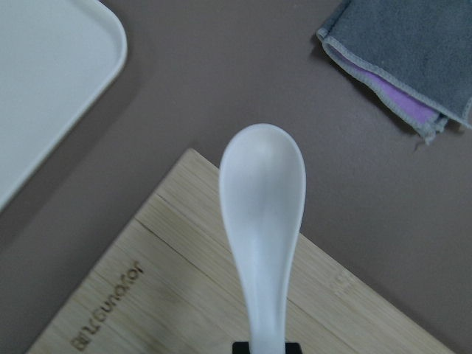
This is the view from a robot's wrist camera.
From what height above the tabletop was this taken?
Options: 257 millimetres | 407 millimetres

257 millimetres

